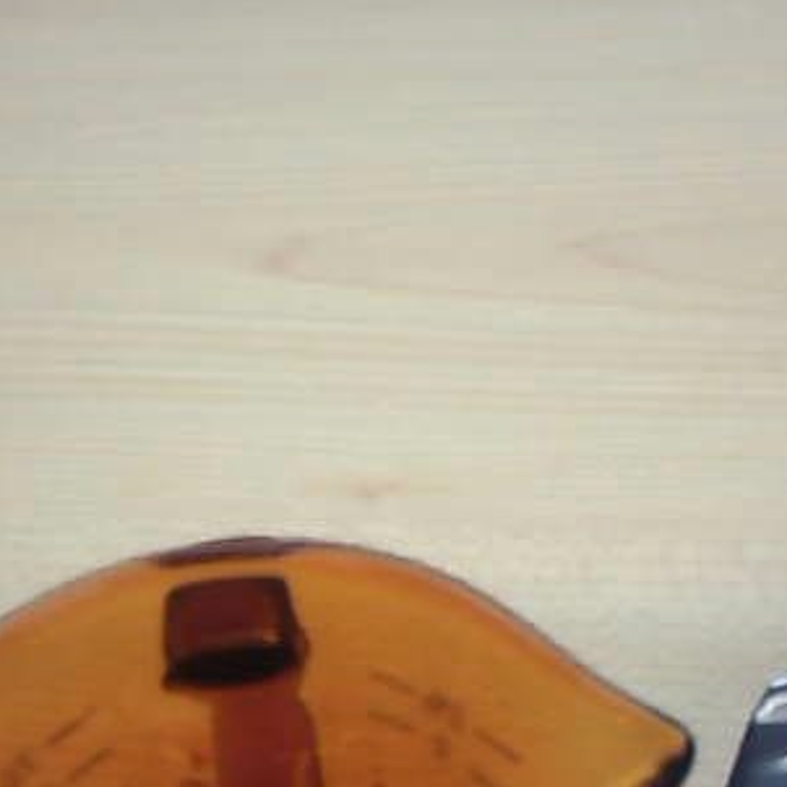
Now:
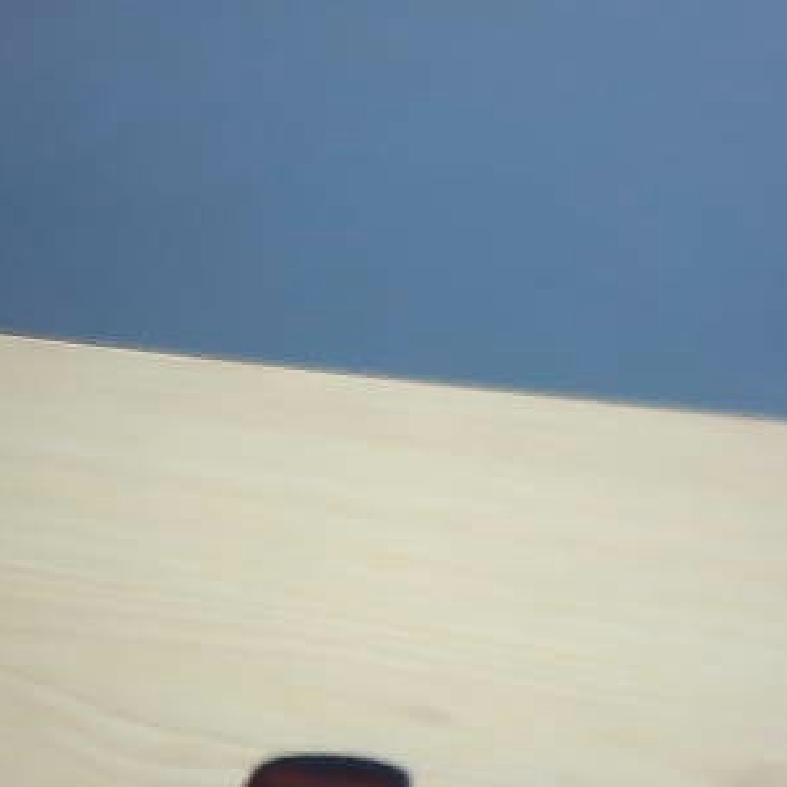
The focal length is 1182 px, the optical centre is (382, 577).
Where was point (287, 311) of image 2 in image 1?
out of view
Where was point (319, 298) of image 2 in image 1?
out of view
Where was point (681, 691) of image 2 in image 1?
[202, 189]
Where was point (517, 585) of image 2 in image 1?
[7, 122]
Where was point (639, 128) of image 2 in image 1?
out of view
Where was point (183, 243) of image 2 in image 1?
out of view
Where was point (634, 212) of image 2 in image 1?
out of view
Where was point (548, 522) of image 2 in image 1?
[52, 64]
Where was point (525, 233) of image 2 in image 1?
out of view
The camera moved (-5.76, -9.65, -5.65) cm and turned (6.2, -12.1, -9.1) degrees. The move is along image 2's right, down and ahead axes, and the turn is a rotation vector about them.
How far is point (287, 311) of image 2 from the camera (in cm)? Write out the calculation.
Match in image 1: out of view, so can't triangulate
Estimated depth: about 52.1 cm
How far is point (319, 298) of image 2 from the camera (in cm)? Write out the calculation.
Match in image 1: out of view, so can't triangulate
Estimated depth: about 51.0 cm
